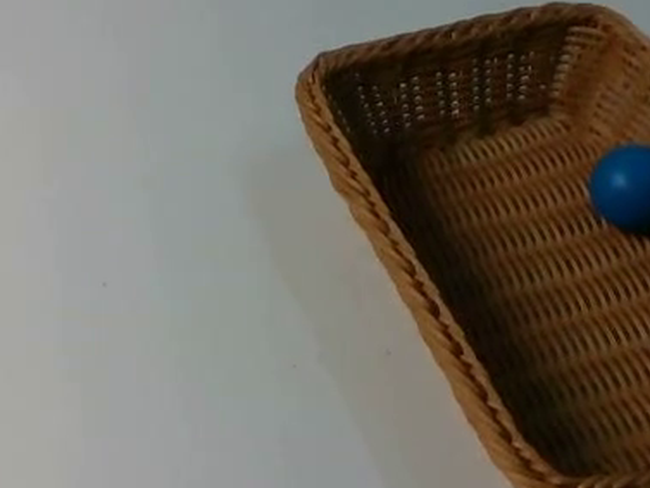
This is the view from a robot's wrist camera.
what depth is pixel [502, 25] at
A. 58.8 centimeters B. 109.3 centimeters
A

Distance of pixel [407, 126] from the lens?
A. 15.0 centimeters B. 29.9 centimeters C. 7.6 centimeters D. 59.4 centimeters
D

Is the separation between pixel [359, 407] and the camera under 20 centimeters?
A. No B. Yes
A

